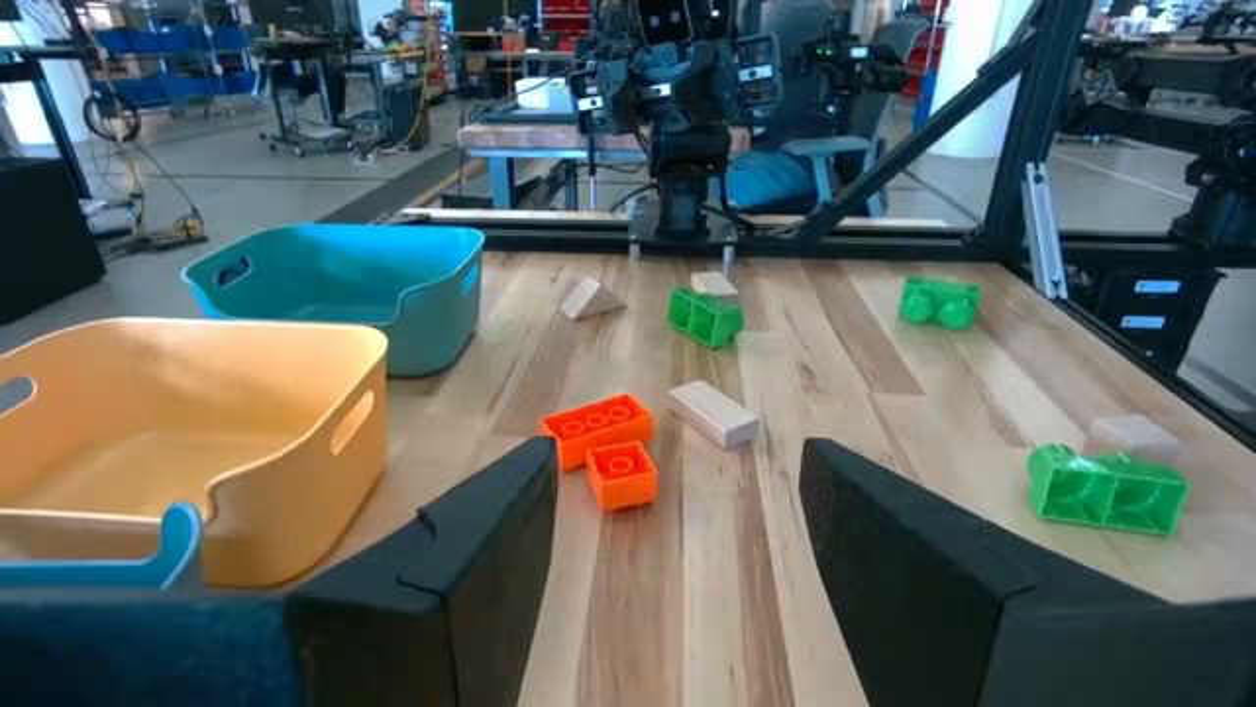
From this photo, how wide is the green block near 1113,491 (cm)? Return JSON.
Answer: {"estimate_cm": 4.0}
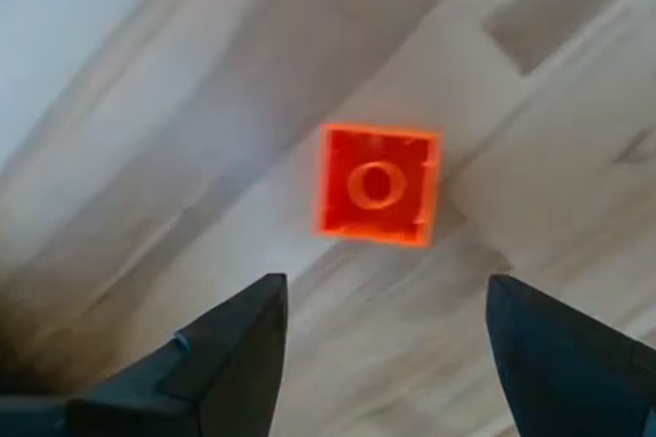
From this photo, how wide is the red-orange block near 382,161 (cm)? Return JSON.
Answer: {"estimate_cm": 3.2}
